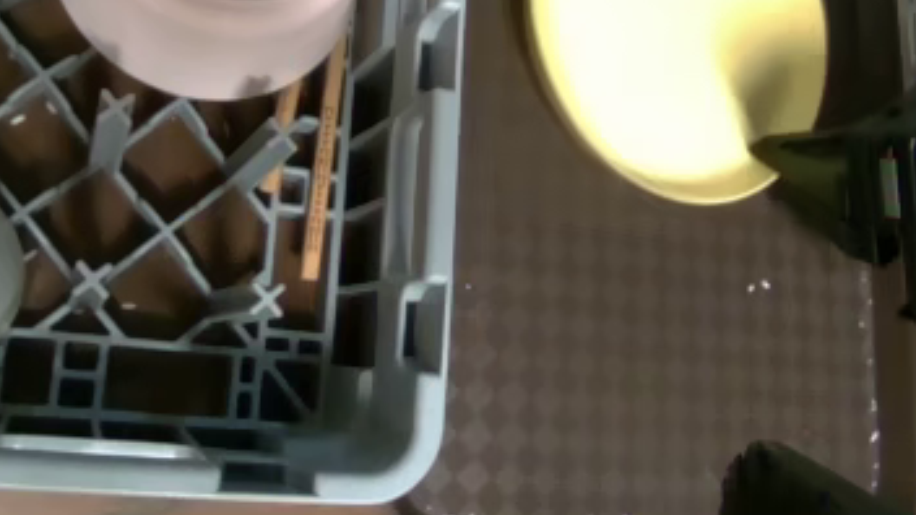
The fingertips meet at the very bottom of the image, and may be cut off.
> In this wrist-cam shot, is the grey dish rack near (258, 399) on the left or the right side of the fingers?
left
> Still short of the grey dish rack near (258, 399) after the jaws advance 40 centimeters straight ahead?
Nope.
